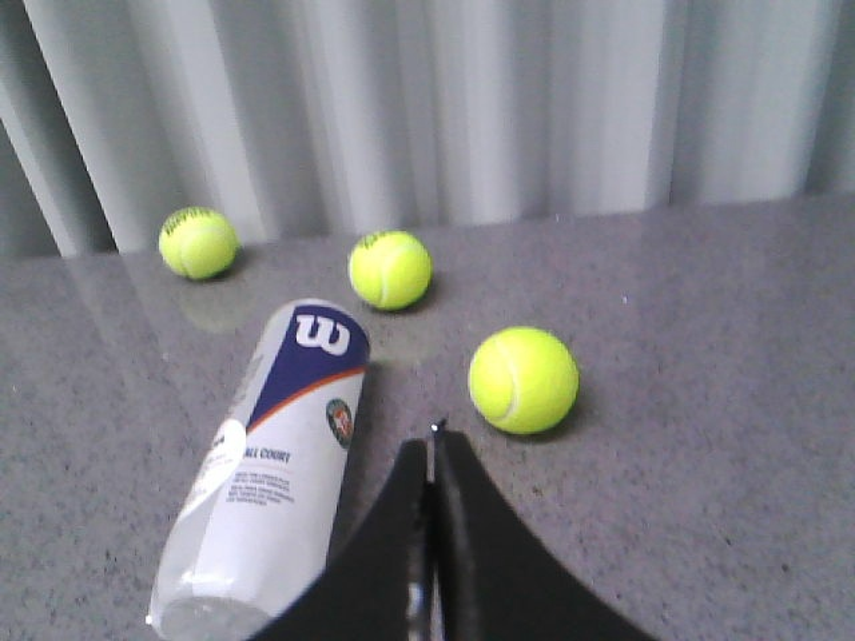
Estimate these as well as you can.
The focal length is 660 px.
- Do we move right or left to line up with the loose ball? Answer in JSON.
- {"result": "right"}
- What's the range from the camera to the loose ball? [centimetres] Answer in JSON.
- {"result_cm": 38.1}
